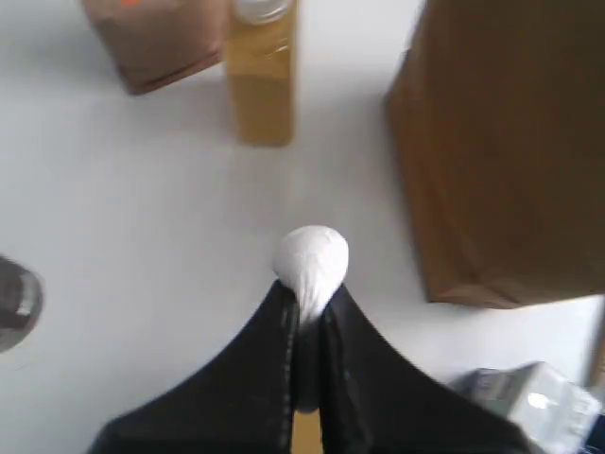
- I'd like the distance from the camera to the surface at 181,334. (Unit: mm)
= 392
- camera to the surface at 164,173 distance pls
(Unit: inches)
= 17.6
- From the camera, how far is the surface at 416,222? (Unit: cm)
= 40.5
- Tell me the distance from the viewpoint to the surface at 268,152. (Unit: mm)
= 455
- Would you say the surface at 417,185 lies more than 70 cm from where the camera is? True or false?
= false
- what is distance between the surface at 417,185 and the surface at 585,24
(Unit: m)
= 0.191
